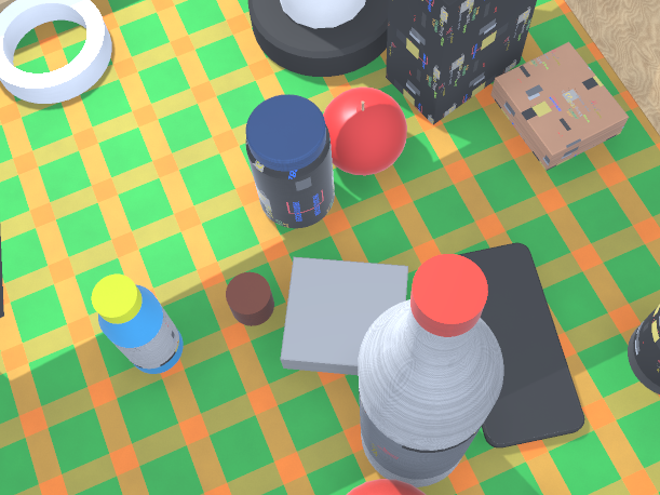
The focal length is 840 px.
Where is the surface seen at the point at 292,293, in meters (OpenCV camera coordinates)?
(-0.028, 0.034, 0.631)

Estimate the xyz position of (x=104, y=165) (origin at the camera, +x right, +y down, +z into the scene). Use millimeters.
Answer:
(-192, -70, 713)

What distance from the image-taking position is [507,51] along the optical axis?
0.698m

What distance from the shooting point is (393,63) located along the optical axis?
0.703 meters

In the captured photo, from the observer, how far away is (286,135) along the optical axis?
0.589 m

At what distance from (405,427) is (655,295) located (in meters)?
0.309

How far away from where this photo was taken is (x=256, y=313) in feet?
2.059

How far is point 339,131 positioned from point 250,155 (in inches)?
3.21

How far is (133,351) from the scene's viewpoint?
0.583 m

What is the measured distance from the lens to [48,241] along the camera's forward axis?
0.687 m

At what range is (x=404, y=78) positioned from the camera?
704mm

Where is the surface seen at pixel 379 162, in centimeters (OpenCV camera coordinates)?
(3.9, -6.6, 65.9)

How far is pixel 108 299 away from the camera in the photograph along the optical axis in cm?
53.9

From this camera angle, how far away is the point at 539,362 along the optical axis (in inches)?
24.47
